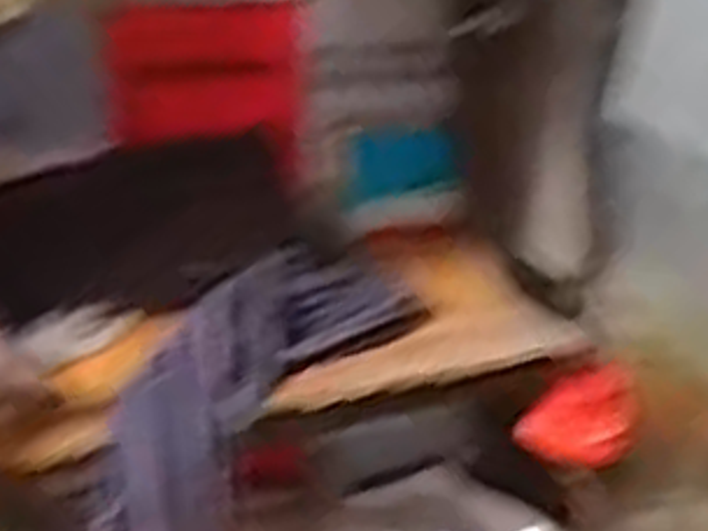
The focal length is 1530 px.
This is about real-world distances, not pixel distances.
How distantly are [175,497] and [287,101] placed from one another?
0.39 m

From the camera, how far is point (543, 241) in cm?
112.4

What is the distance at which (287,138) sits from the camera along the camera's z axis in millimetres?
1231

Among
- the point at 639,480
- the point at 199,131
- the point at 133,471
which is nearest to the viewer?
the point at 133,471

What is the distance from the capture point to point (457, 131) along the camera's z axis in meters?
1.21

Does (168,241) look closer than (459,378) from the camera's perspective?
No

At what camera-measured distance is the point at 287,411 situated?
99.4 cm

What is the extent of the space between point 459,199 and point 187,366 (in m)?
0.37

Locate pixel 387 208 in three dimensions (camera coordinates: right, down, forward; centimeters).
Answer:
(2.7, -4.5, 122.7)

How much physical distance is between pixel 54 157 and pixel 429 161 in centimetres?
29.3

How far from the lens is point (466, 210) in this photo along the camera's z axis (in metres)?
1.24

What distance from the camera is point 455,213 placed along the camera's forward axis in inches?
49.18

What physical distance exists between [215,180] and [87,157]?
105mm

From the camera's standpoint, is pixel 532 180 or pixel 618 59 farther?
pixel 532 180

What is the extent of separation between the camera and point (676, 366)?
1.03 m

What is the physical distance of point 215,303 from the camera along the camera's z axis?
1047 millimetres

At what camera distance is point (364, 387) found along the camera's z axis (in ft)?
3.34

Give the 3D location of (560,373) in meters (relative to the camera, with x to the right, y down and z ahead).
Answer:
(0.138, 0.073, 1.025)

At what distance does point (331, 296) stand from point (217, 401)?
0.17m

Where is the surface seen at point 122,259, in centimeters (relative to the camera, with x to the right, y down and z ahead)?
(-18.6, -0.4, 123.1)

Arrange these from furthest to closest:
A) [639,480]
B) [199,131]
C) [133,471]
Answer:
[199,131] > [639,480] > [133,471]

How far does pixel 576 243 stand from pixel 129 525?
1.271 ft

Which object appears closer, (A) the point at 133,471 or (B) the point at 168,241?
(A) the point at 133,471
